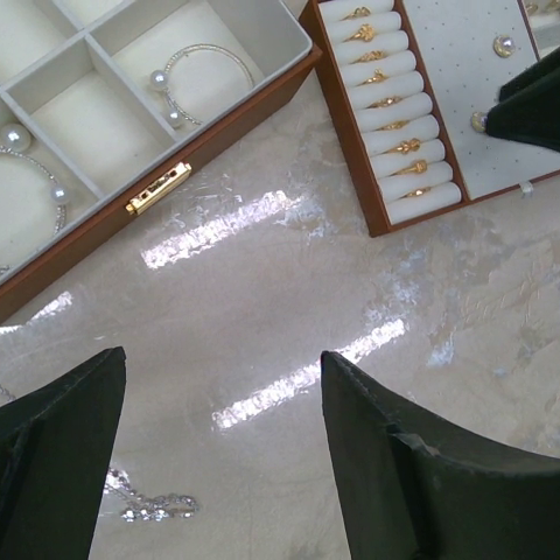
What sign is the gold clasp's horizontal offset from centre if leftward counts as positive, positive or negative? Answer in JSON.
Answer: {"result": "positive"}
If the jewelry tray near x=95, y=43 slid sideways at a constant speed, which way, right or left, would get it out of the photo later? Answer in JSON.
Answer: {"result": "right"}
